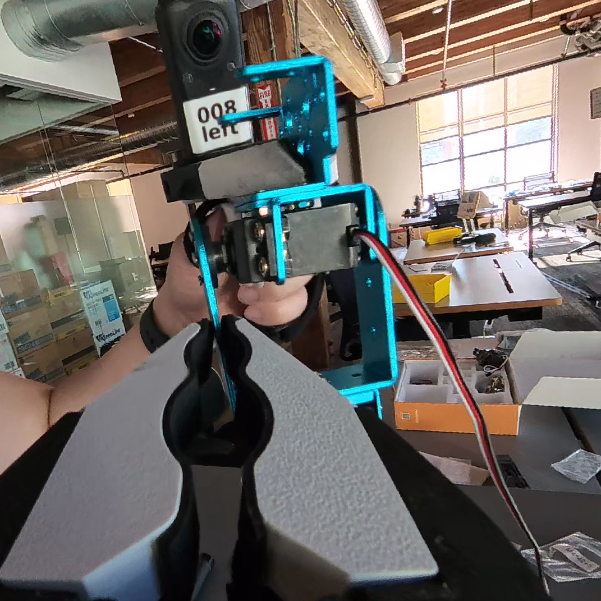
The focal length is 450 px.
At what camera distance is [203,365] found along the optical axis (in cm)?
12.2

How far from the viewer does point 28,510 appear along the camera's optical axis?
6.3 cm

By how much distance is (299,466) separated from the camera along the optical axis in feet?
0.26

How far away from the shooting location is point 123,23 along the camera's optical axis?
2.73 meters

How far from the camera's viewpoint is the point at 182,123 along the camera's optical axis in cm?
28.0

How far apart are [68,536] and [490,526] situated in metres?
0.07

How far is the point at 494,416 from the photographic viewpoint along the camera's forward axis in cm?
119.5

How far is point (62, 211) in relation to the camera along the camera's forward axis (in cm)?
311.7

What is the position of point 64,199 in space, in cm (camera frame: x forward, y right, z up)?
(314.9, -172.2, 70.6)

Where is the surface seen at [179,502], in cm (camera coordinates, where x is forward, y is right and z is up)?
(6.8, -2.0, -3.4)

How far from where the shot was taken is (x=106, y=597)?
2.16 inches

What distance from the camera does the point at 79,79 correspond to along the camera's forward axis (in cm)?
340.3

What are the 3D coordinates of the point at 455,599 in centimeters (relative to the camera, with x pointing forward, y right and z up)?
(6.1, 2.1, -4.1)
